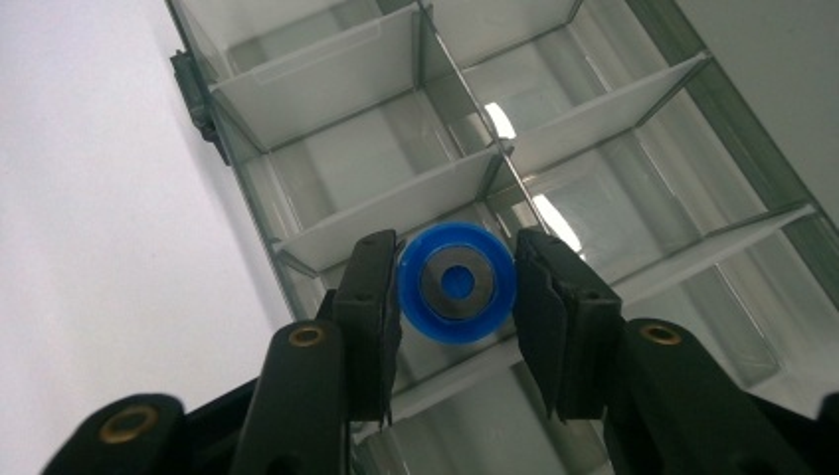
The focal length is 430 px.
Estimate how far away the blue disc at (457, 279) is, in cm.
8.9
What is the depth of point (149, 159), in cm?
15.5
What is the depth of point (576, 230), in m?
0.149
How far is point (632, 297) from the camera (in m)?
0.105
